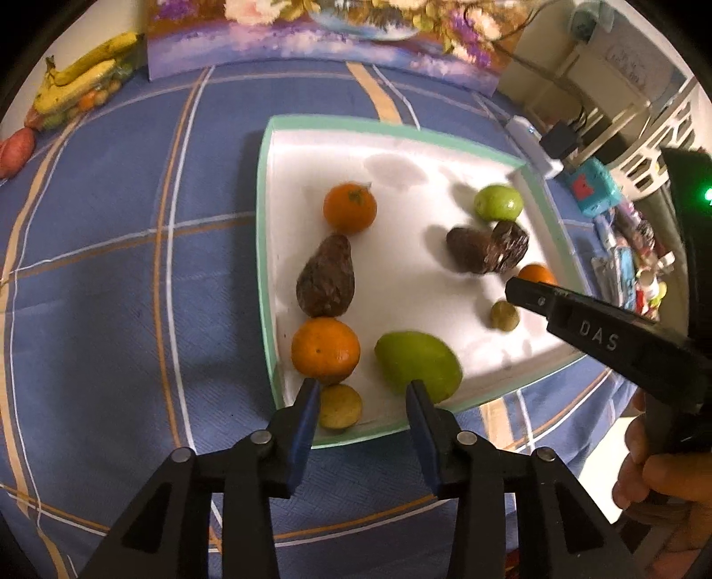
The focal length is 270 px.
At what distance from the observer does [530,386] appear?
192 mm

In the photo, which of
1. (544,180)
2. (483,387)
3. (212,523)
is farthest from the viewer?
(544,180)

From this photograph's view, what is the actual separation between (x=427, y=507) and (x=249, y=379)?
0.453 ft

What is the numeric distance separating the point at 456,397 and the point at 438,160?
220 mm

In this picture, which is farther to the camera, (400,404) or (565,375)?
(565,375)

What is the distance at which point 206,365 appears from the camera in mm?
137

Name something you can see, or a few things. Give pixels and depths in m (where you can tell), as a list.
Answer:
- small olive fruit (505, 316): 0.179 m
- small yellow fruit (343, 408): 0.129 m
- red fruit (16, 151)
- flower painting (312, 34)

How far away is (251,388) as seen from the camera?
0.140 m

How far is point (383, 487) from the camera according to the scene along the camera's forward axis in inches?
5.54

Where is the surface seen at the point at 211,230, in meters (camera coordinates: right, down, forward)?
(-0.100, -0.055, 0.158)

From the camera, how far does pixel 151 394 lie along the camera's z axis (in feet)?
0.398

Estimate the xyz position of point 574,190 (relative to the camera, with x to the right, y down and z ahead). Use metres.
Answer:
(0.362, -0.207, 0.321)

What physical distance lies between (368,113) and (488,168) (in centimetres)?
14.5

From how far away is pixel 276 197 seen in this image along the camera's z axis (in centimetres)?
17.6

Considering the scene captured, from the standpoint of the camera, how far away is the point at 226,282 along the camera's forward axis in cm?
15.3

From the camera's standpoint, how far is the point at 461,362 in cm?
17.9

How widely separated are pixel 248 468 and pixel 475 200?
0.250 metres

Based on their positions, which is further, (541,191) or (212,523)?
(541,191)
